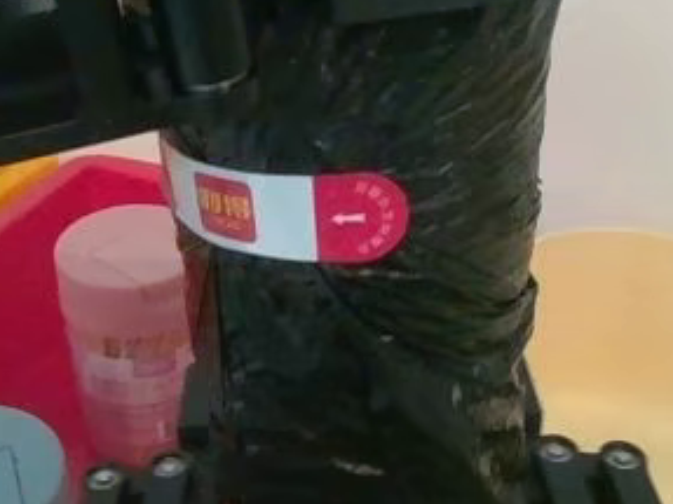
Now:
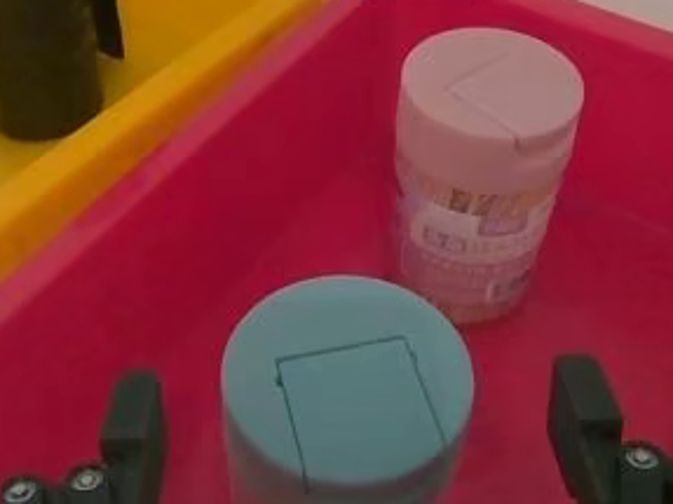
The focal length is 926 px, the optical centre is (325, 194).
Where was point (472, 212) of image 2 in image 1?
[124, 356]
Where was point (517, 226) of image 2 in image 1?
[167, 365]
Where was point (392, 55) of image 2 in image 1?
hidden
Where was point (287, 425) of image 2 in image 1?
out of view
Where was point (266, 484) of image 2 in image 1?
out of view
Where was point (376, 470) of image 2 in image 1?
out of view
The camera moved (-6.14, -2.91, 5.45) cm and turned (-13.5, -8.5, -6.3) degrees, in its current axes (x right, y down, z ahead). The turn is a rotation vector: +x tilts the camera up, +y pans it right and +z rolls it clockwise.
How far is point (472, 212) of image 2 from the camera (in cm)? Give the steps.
In image 1: (124, 356)
Lens distortion: small
Corrected for the turn = (124, 356) rotated by (13.5, 8.5, 6.3) degrees = (262, 120)
Disparity in x = 262 - 472 = -210 px
Pixels from centre = 262 - 325 = -63 px
Depth = (focal length * move right - pixels from centre * move ahead) / disparity = (926 * (-6.14) - (-63) * 5.45) / (-210) = (-5685.64 - (-343.35)) / (-210) = -5342.29 / (-210) = 25.4 cm
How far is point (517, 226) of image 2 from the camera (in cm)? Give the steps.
In image 1: (167, 365)
Lens distortion: small
Corrected for the turn = (167, 365) rotated by (13.5, 8.5, 6.3) degrees = (302, 134)
Disparity in x = 302 - 517 = -215 px
Pixels from centre = 302 - 325 = -23 px
Depth = (focal length * move right - pixels from centre * move ahead) / disparity = (926 * (-6.14) - (-23) * 5.45) / (-215) = (-5685.64 - (-125.35)) / (-215) = -5560.29 / (-215) = 25.9 cm
